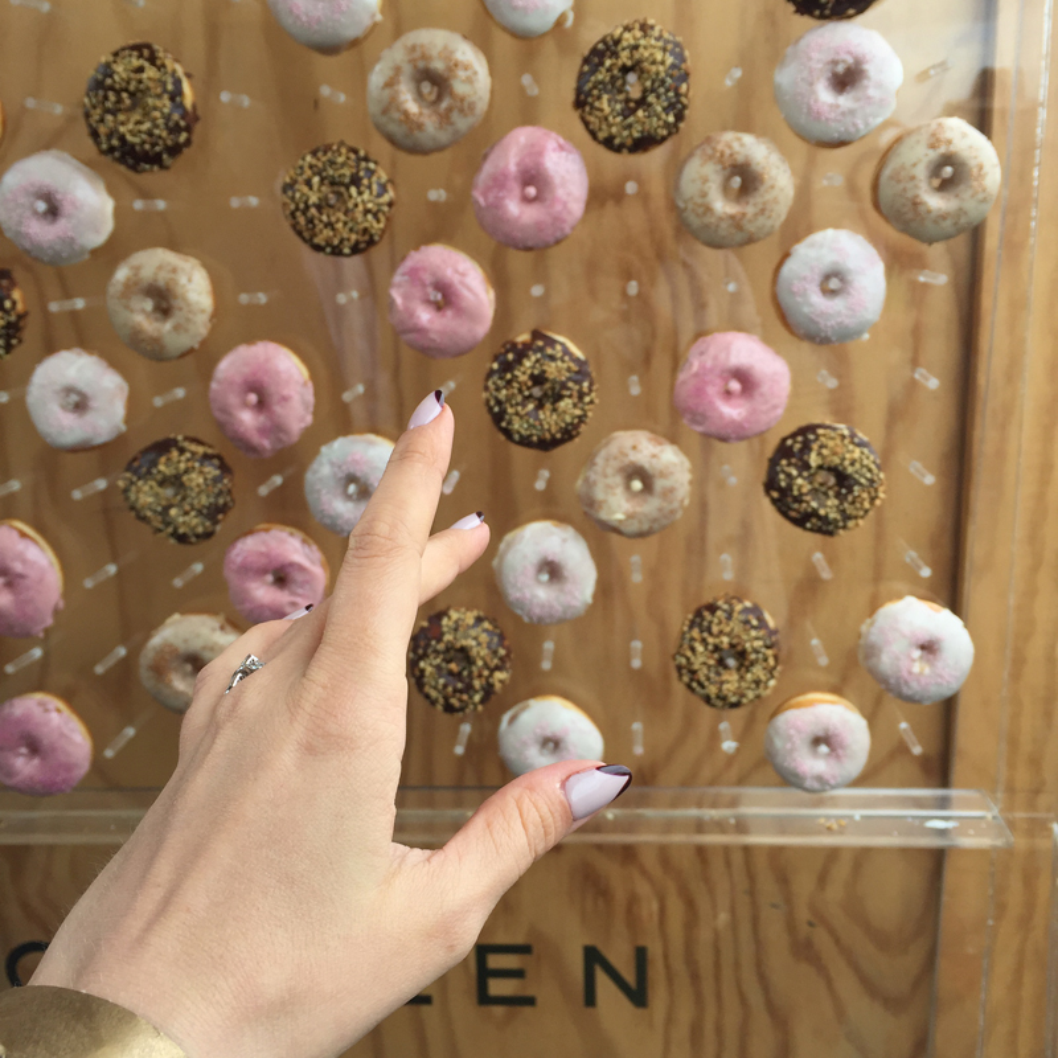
Estimate the distance between the camera and the mini donut at (634, 87).
The camera is 0.671 m from the mini donut at (634, 87).
Hey, which is nearer the camera, the white glazed donut at (837, 83) or the surface at (233, 876)?
It's the surface at (233, 876).
Judge whether the surface at (15, 734) lies more than 0.3 m away from the camera. (Y/N)
Y.
I'm checking: the pink glazed donut at (530, 189) further than 0.3 m from the camera? (Y/N)
Y.
Give me the range from the camera to the surface at (131, 800).
The depth is 0.771 m.
distance from camera to the surface at (482, 376)?
Its depth is about 0.722 m.
